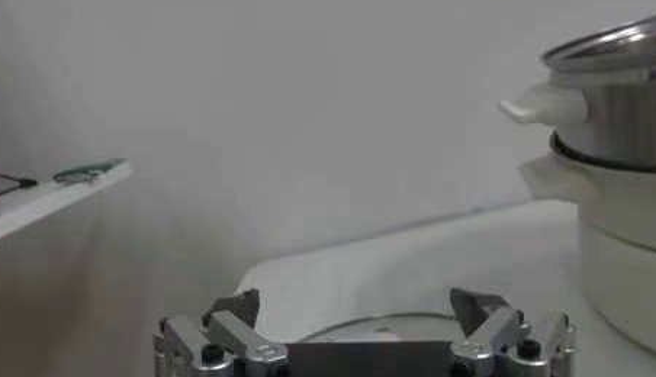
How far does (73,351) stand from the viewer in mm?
852

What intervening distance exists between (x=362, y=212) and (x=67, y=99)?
47.8cm

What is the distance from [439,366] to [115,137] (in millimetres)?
689

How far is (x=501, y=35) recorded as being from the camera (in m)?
0.62

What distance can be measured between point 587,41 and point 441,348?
38.2cm

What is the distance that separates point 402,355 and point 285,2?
0.58m

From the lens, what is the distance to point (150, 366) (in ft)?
2.76

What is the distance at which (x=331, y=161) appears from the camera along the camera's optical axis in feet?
2.30

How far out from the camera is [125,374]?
85.3cm

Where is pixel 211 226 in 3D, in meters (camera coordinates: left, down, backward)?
(0.184, 0.061, -0.753)

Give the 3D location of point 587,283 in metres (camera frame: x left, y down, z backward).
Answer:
(-0.217, 0.080, -0.396)

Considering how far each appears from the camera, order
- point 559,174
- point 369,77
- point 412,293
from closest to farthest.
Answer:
1. point 559,174
2. point 412,293
3. point 369,77

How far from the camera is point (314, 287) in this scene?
0.60 metres

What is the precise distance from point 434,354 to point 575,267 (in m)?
0.38

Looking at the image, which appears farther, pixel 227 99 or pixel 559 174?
pixel 227 99

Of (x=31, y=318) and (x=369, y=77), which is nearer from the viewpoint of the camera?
(x=369, y=77)

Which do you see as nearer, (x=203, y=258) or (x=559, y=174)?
(x=559, y=174)

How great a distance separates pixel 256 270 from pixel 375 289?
225 millimetres

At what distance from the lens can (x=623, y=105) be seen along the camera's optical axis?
0.29m

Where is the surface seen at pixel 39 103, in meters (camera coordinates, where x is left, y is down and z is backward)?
(0.441, -0.130, -0.726)

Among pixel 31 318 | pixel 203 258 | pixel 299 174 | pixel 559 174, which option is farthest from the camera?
pixel 31 318

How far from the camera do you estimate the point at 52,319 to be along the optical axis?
2.749 ft

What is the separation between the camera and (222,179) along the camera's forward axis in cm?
72.8
